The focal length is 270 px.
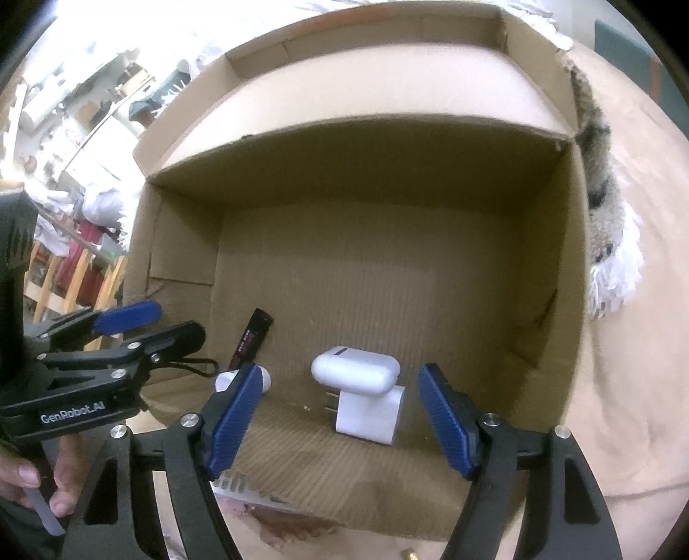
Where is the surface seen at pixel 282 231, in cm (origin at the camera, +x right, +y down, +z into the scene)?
(-5.4, -5.9, 22.6)

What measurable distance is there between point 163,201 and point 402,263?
8.17 inches

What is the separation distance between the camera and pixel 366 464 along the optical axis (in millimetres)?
144

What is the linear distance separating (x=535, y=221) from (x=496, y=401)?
0.12 metres

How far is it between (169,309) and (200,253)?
63mm

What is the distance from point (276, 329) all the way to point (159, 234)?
5.33 inches

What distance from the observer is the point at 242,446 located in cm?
14.3

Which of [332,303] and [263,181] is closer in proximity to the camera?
[263,181]

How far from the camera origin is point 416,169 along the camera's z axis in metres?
0.13

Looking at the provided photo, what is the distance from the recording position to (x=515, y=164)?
95 mm

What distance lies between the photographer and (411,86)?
0.10m

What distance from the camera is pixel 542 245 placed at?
107mm

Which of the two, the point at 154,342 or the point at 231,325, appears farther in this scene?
the point at 231,325

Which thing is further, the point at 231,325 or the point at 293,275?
the point at 231,325

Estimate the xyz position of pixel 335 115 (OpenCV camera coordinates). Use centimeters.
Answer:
(-0.3, -8.2, 9.9)

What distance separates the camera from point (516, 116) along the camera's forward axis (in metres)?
0.07

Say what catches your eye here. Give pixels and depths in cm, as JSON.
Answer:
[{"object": "white charger", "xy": [370, 416], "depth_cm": 16.6}, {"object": "white case", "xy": [355, 372], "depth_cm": 15.9}]

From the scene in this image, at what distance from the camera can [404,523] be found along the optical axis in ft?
0.30
